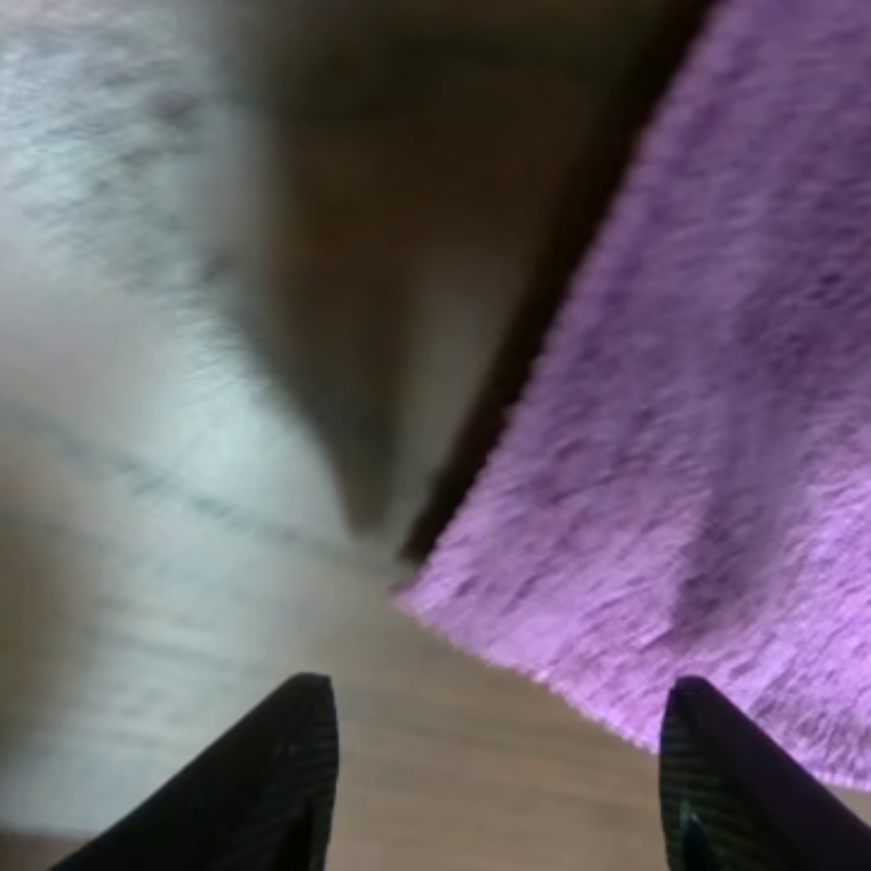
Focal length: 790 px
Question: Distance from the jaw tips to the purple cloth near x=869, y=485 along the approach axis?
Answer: 2.7 centimetres

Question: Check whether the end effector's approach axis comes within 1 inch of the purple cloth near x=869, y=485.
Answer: nope

